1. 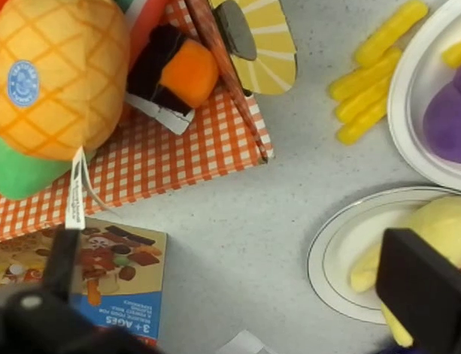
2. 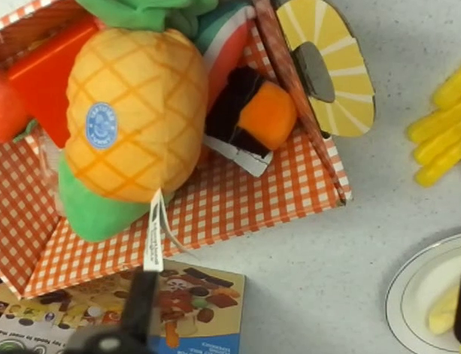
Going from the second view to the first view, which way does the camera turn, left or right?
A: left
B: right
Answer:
B
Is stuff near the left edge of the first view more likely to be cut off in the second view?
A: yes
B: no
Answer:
B
